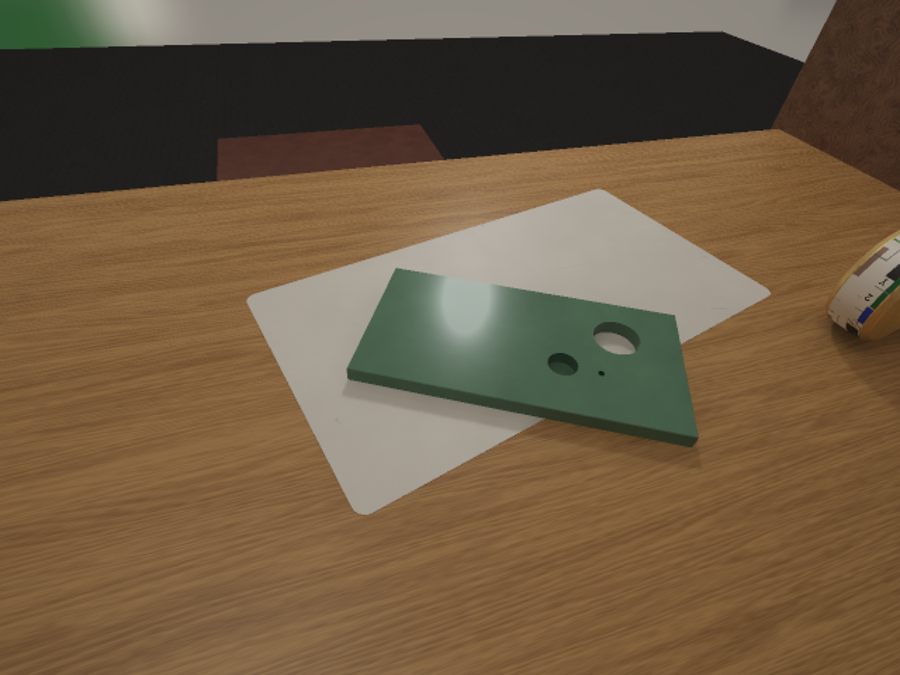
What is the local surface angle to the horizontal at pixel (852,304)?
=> about 81°
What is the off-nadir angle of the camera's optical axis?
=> about 45°
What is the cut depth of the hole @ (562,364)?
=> about 0.4 inches
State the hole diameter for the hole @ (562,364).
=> about 0.8 inches
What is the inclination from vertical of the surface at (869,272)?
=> about 24°
